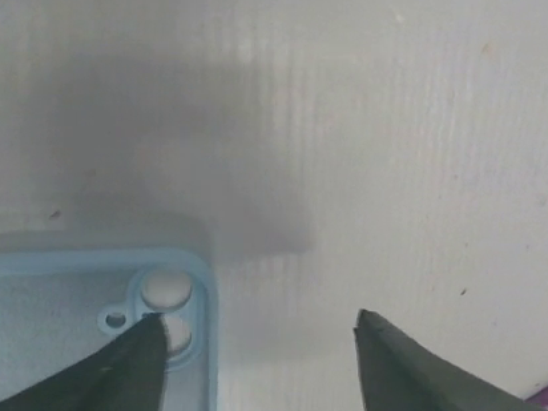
Which side of the blue case near <35, 310> would you tap to send it away from the middle of the picture, right or left? -> right
Would turning the camera right reduce the error in centring the blue case near <35, 310>? -> no
